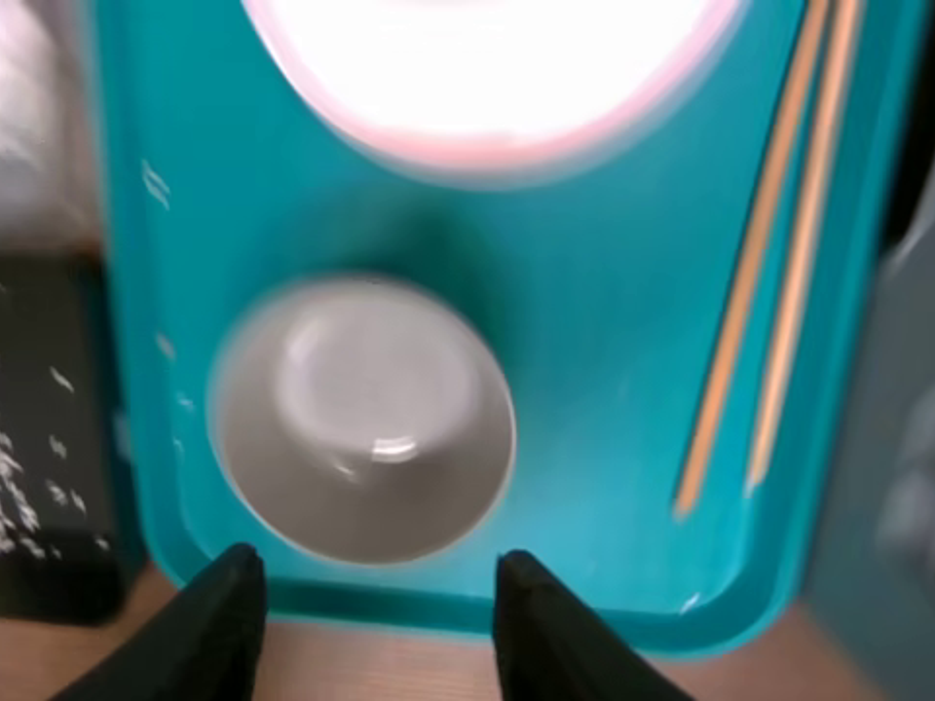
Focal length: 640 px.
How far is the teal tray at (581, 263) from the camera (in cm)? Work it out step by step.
Physical span: about 30.1 cm
Opposite edges: (119, 327), (856, 327)
Apparent span = 856 - 119 = 737 px
Depth = focal length * physical span / apparent span = 640 * 30.1 / 737 = 26.1 cm
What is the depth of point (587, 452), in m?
0.28
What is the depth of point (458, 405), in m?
0.27
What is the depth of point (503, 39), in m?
0.23
